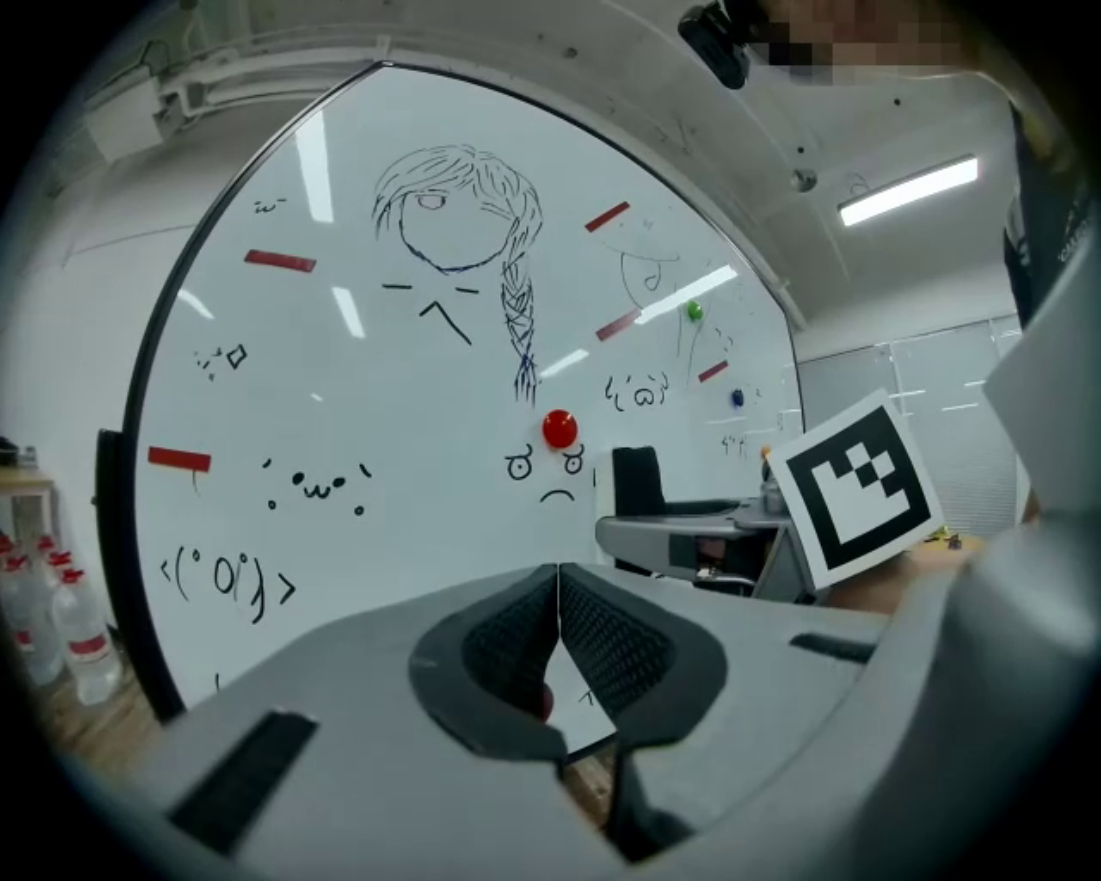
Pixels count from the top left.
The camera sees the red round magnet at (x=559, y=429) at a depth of 19 centimetres.
